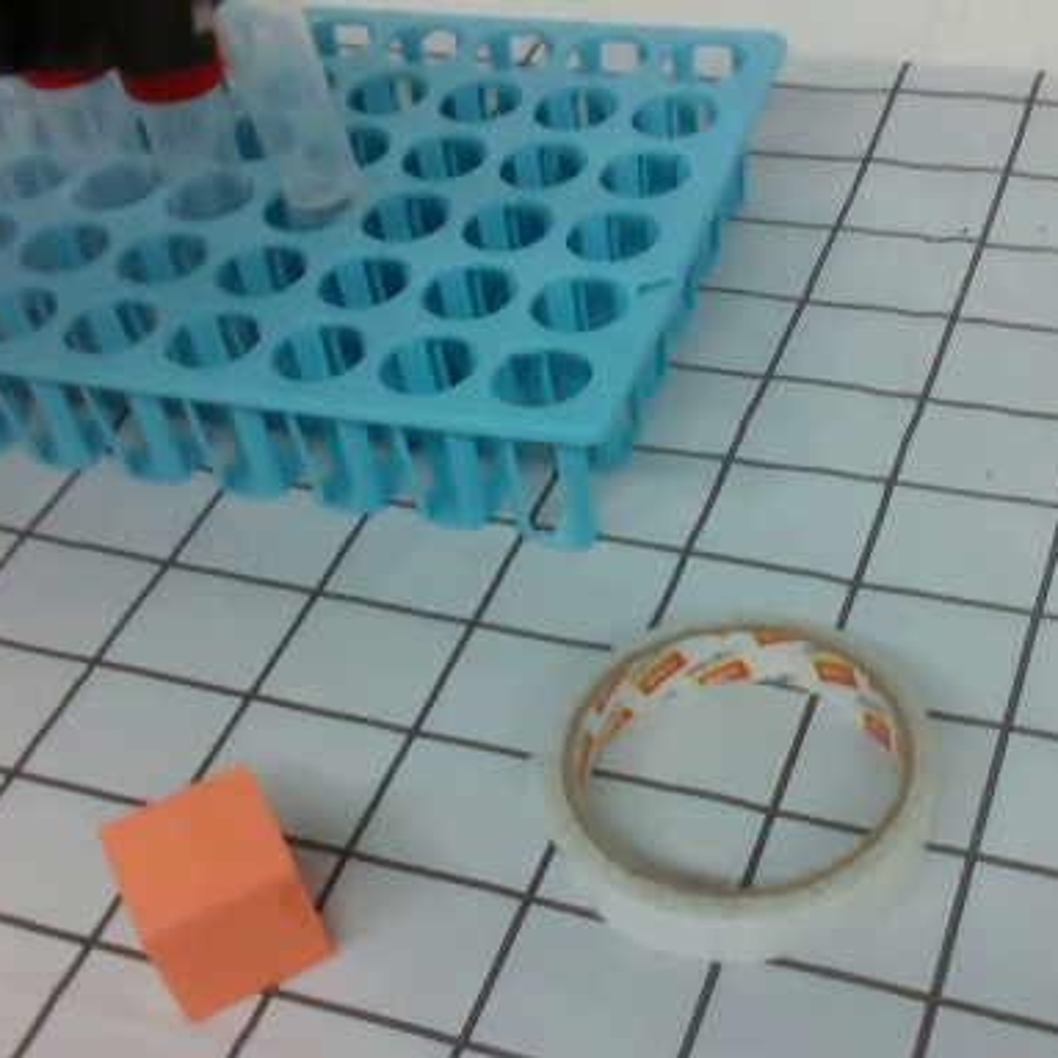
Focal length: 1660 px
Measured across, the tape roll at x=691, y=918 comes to 9 centimeters.
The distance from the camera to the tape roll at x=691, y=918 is 37 centimeters.
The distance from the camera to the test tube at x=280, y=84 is 49 centimeters.
